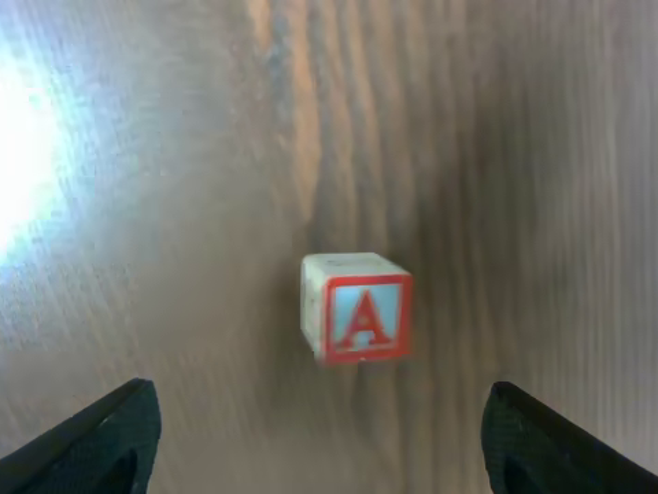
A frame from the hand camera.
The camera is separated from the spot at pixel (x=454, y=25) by 16 cm.
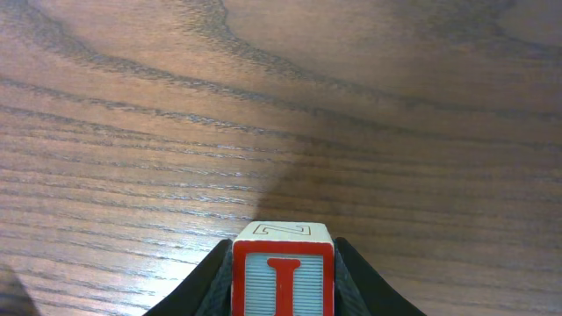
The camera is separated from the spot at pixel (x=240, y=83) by 12 cm.
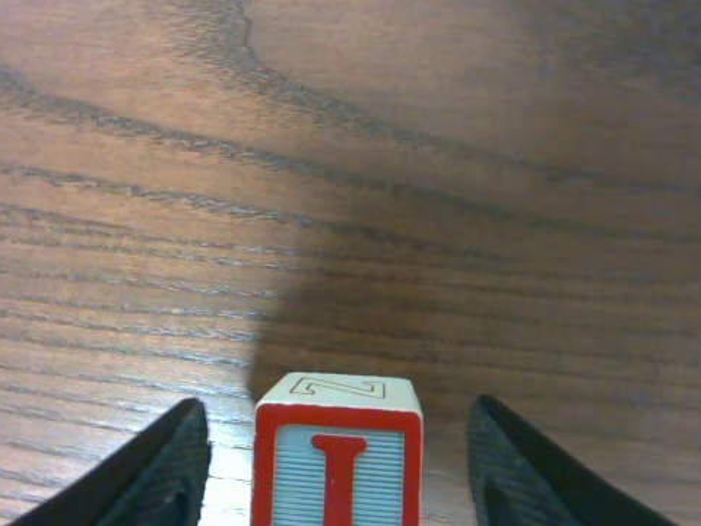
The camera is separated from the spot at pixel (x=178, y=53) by 12 cm.
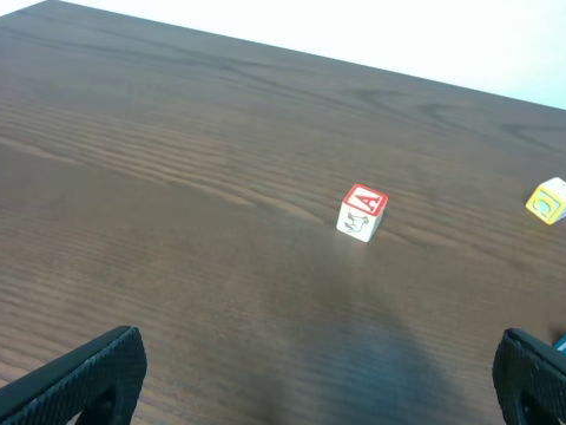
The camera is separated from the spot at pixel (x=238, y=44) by 58 cm.
